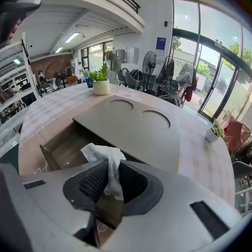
* **the point at (65, 69) distance to camera:** 3.15 meters
* **point-to-point distance the point at (65, 69)–the point at (163, 133):** 6.20 meters
* **larger camera distance the point at (110, 71) or the point at (133, 62):** the point at (110, 71)
* **farther of the point at (125, 91) and the point at (163, 133):** the point at (125, 91)
* **depth at the point at (81, 59):** 3.34 meters
* **distance from the point at (81, 59) to the point at (56, 167):** 6.16 meters
